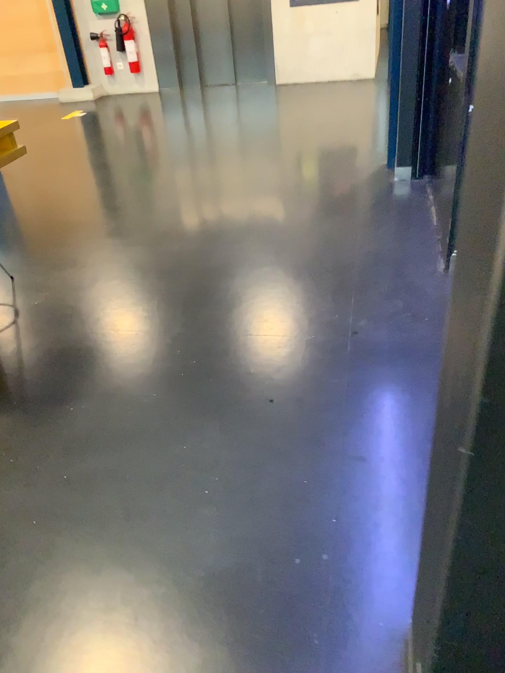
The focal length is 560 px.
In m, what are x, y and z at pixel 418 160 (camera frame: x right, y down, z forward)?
(1.13, -1.15, 3.79)

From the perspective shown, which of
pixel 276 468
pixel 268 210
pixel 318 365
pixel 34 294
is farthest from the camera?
pixel 268 210

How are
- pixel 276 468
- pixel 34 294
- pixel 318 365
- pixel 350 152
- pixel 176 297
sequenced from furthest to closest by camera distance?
pixel 350 152
pixel 34 294
pixel 176 297
pixel 318 365
pixel 276 468

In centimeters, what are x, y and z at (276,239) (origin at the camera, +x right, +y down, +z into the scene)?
(14, -50, 312)

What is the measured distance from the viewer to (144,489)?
5.55 feet

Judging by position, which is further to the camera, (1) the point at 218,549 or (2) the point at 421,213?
(2) the point at 421,213

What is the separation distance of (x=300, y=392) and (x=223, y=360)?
37 cm

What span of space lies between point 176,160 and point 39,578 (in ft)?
12.1

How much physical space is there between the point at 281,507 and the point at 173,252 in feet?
6.12

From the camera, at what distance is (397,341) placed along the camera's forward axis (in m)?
2.20

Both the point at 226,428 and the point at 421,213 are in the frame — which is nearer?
the point at 226,428

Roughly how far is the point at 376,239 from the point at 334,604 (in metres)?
2.07

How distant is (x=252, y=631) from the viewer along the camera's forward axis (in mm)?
1300

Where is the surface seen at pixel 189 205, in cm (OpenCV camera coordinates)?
(-41, -82, 370)

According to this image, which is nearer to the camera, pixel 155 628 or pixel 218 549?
pixel 155 628

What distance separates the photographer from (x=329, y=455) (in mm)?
1746

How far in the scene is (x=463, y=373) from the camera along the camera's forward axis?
67cm

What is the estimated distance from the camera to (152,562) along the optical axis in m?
1.48

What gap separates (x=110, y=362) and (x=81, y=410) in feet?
0.94

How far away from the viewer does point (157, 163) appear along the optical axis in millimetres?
4523

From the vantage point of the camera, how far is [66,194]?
4168 mm

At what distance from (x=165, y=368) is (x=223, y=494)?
70cm

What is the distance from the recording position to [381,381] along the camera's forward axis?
201cm
